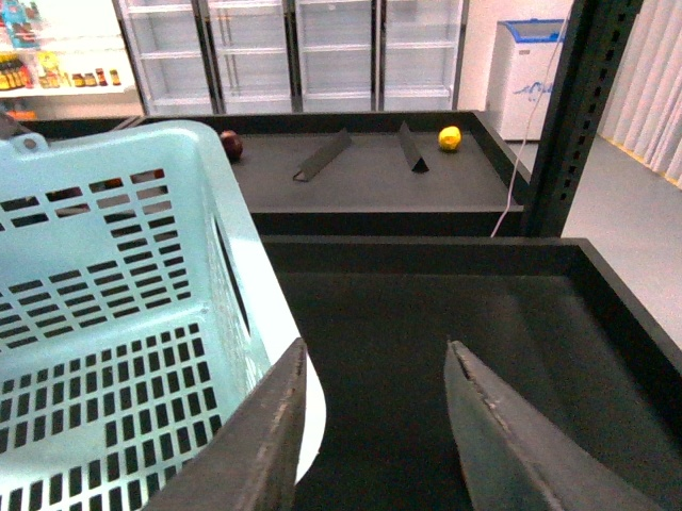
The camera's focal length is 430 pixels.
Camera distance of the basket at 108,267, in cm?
36.3 centimetres.
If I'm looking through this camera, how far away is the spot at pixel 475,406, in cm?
8.3 centimetres.
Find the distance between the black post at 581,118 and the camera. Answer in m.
0.662 metres.
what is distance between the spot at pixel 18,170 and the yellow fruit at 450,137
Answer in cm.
118.7 centimetres.
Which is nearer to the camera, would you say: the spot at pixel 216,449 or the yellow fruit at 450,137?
The spot at pixel 216,449.
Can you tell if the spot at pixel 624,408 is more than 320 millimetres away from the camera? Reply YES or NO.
YES.
